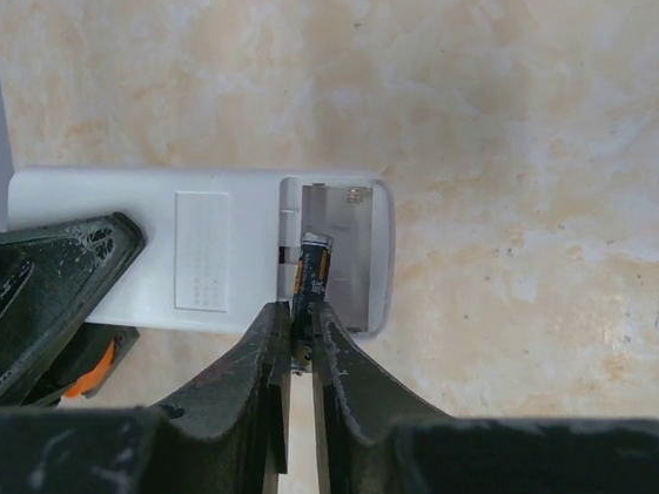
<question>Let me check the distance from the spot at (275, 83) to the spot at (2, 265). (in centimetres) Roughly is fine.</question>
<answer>About 22 cm.</answer>
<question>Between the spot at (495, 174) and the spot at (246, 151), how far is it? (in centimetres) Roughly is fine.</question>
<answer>Looks like 17 cm.</answer>
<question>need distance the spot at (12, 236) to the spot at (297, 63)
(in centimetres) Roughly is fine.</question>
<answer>Around 22 cm, point to point.</answer>
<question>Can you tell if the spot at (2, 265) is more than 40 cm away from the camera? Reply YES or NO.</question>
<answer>NO</answer>
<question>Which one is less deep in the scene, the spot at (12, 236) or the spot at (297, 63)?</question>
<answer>The spot at (12, 236).</answer>
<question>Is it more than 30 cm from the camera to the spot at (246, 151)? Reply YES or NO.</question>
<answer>YES</answer>
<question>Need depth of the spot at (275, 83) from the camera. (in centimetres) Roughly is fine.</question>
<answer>Somewhere near 33 cm.</answer>
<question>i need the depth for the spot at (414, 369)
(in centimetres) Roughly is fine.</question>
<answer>31 cm.</answer>
